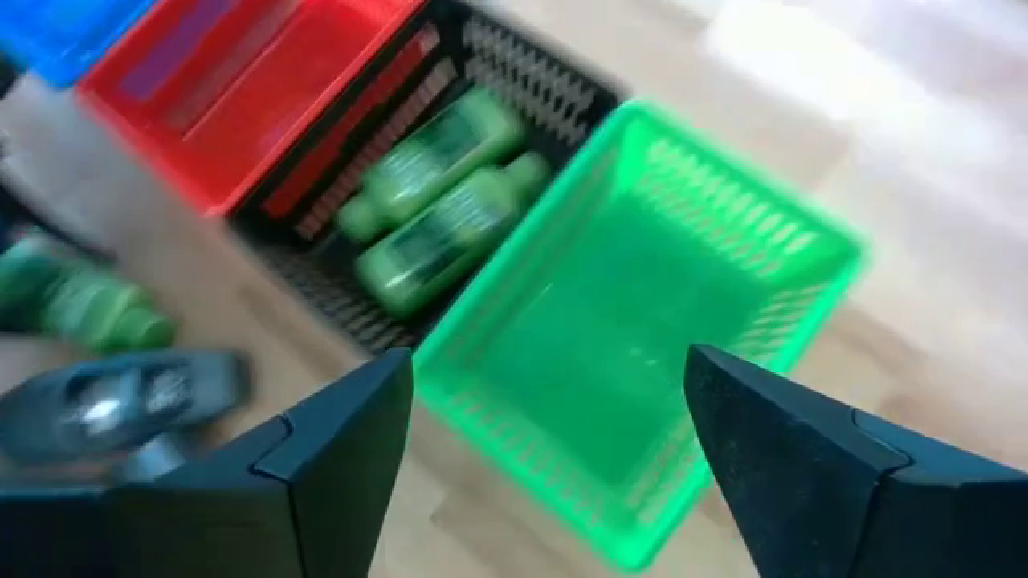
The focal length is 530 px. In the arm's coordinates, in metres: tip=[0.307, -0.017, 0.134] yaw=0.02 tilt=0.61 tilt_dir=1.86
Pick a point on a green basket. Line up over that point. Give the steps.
Green basket: at (665, 256)
Where the gripper would land: (587, 394)
Error right in the image ≈ 0.039 m
Error up in the image ≈ 0.067 m
Image right, in the arm's axes = (cos(yaw), sin(yaw)) = (cos(0.02), sin(0.02)) = (1.000, 0.020)
Image up, in the arm's axes = (-sin(yaw), cos(yaw)) = (-0.020, 1.000)
Move = error right * image right + error up * image up = 0.039 * (1.000, 0.020) + 0.067 * (-0.020, 1.000) = (0.038, 0.068) m
New position = tip + move = (0.307, -0.017) + (0.038, 0.068) = (0.345, 0.051) m
Distance to move = sqrt(0.038^2 + 0.068^2) = 0.078 m
Lined up to begin with (within 0.02 m)? 0.078 >= 0.02, so no
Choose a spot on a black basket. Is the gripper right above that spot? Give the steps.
Black basket: at (455, 50)
Where the gripper would land: (587, 394)
Error right in the image ≈ -0.063 m
Error up in the image ≈ 0.173 m
Image right, in the arm's axes = (cos(yaw), sin(yaw)) = (cos(0.02), sin(0.02)) = (1.000, 0.020)
Image up, in the arm's axes = (-sin(yaw), cos(yaw)) = (-0.020, 1.000)
Move = error right * image right + error up * image up = -0.063 * (1.000, 0.020) + 0.173 * (-0.020, 1.000) = (-0.066, 0.172) m
New position = tip + move = (0.307, -0.017) + (-0.066, 0.172) = (0.241, 0.155) m
Distance to move = sqrt((-0.066)^2 + 0.172^2) = 0.184 m
Lined up (within 0.02 m)? 0.184 >= 0.02, so no
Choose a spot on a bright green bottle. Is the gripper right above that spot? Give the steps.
Bright green bottle: at (66, 302)
Where the gripper would land: (587, 394)
Error right in the image ≈ -0.256 m
Error up in the image ≈ 0.043 m
Image right, in the arm's axes = (cos(yaw), sin(yaw)) = (cos(0.02), sin(0.02)) = (1.000, 0.020)
Image up, in the arm's axes = (-sin(yaw), cos(yaw)) = (-0.020, 1.000)
Move = error right * image right + error up * image up = -0.256 * (1.000, 0.020) + 0.043 * (-0.020, 1.000) = (-0.257, 0.038) m
New position = tip + move = (0.307, -0.017) + (-0.257, 0.038) = (0.050, 0.021) m
Distance to move = sqrt((-0.257)^2 + 0.038^2) = 0.260 m
Lined up (within 0.02 m)? 0.260 >= 0.02, so no
